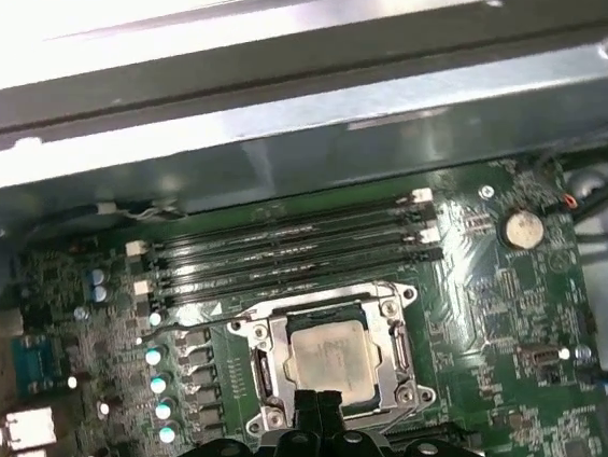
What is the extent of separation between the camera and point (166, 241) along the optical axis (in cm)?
22.5

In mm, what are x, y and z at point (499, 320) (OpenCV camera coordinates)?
(106, 50, 231)

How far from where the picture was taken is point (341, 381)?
218 millimetres

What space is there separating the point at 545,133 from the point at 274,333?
0.16 meters

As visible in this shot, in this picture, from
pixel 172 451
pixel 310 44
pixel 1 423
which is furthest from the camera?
pixel 172 451

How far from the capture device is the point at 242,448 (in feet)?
0.35

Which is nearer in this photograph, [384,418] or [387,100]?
[387,100]

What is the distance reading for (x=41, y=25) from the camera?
0.840 feet

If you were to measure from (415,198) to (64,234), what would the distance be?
0.18m

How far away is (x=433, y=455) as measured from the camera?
103 millimetres

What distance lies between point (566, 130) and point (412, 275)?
97mm

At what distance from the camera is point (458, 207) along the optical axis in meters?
0.23

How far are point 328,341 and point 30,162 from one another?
0.17 m

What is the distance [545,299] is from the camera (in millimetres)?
233

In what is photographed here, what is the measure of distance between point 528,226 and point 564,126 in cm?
6.2

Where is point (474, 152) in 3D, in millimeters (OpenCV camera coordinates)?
(80, -36, 205)

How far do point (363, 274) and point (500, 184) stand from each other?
90 millimetres

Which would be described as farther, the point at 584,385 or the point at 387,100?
the point at 584,385

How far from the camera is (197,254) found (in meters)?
0.23

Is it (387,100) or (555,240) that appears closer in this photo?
(387,100)

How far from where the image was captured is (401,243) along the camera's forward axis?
0.23 metres

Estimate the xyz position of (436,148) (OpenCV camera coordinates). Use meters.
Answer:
(0.055, -0.033, 0.180)

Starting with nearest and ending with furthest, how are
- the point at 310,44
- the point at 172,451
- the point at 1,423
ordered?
the point at 310,44, the point at 1,423, the point at 172,451
